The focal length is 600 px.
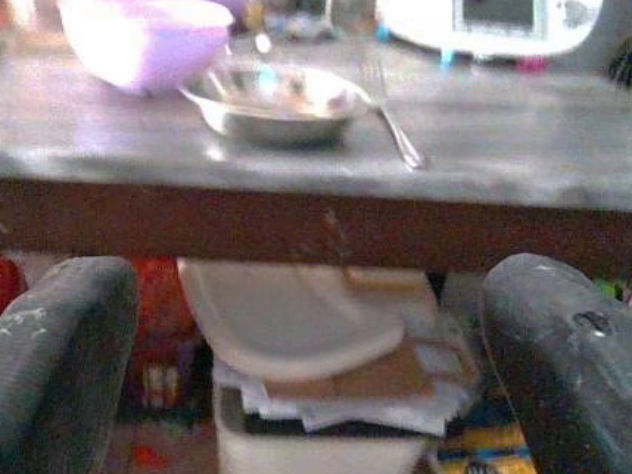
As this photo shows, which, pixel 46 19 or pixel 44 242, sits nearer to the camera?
pixel 44 242

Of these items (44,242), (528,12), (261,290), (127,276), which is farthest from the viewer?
(261,290)

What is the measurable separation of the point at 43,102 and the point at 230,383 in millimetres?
517

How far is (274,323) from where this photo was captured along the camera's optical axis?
0.928m

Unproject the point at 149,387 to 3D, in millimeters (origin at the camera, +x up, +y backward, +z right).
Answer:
(-273, -1049, -302)

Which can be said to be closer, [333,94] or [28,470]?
[28,470]

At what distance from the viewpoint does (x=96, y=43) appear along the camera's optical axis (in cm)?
44.9

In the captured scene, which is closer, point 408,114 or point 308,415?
point 408,114

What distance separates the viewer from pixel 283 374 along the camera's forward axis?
84.8cm

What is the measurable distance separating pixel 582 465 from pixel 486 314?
33 mm

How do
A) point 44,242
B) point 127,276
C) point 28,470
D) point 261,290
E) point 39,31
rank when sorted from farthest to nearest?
point 261,290
point 39,31
point 44,242
point 127,276
point 28,470

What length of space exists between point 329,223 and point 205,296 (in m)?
0.585

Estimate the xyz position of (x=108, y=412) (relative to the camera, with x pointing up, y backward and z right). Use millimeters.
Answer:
(-25, -83, -30)

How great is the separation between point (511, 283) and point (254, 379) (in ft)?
2.634

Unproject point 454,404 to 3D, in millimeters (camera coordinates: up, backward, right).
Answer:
(-242, -866, 198)

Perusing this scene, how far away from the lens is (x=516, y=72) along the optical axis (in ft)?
2.411

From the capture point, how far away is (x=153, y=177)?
388mm

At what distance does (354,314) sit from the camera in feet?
3.163

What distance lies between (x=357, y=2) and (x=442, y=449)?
29.34 inches

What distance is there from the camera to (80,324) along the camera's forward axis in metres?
0.072

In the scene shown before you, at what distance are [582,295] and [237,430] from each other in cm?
81.8

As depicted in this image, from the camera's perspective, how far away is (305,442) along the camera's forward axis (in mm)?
849

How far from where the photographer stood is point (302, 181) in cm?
40.1
